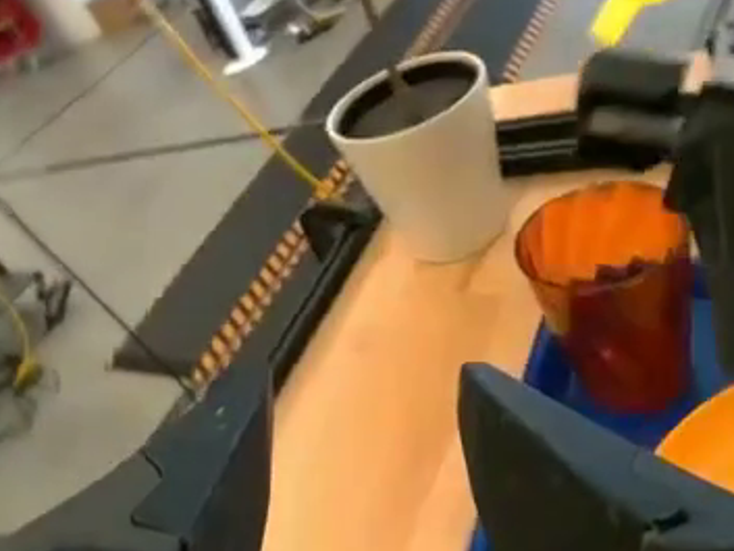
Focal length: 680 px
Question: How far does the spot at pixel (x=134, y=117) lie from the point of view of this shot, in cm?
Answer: Relative to the camera, the spot at pixel (x=134, y=117) sits at a depth of 416.8 centimeters.

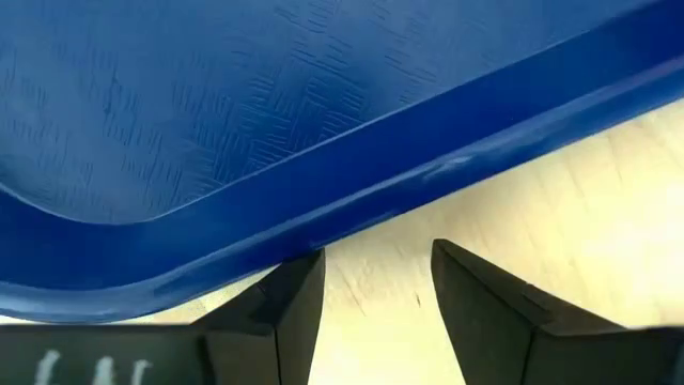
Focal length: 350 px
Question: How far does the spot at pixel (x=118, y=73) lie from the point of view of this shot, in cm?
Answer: Relative to the camera, the spot at pixel (x=118, y=73) sits at a depth of 10.9 centimeters.

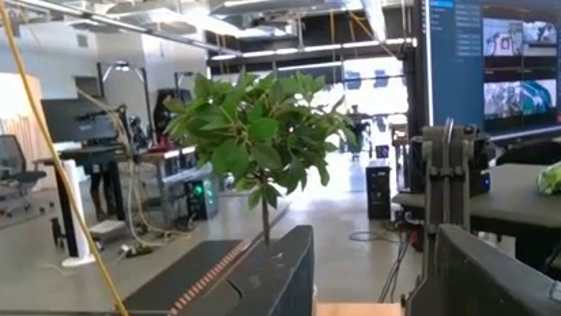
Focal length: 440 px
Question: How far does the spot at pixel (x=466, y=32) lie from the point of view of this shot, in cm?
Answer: Relative to the camera, the spot at pixel (x=466, y=32) sits at a depth of 104.1 centimeters.

